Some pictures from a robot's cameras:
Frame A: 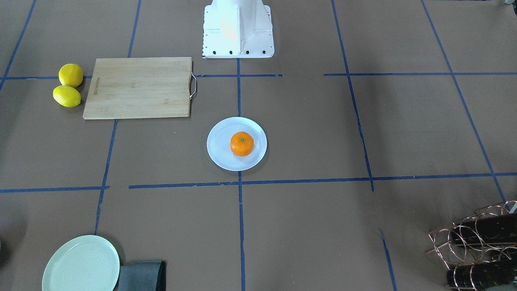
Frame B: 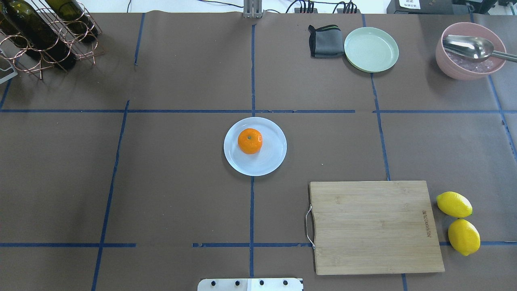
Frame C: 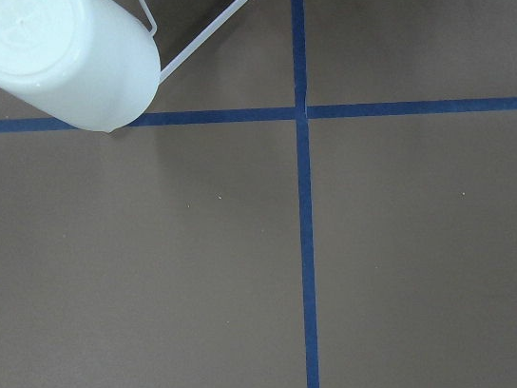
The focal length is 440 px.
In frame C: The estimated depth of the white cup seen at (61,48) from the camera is 18.6 centimeters.
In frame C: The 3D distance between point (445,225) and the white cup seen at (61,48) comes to 29.1 centimeters.
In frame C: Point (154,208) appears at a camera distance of 35.1 centimeters.
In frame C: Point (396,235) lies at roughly 34.6 centimeters from the camera.
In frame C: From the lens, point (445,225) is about 34.4 centimeters away.
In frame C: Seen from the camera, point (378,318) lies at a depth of 34.8 centimeters.
